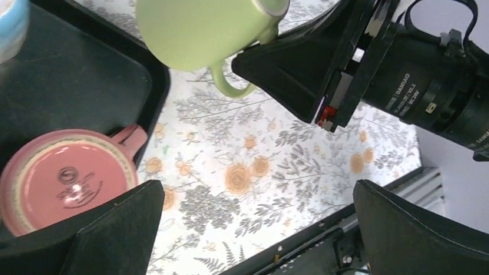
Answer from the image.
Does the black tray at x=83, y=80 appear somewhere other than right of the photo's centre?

Yes

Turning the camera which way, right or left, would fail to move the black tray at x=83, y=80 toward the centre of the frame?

Right

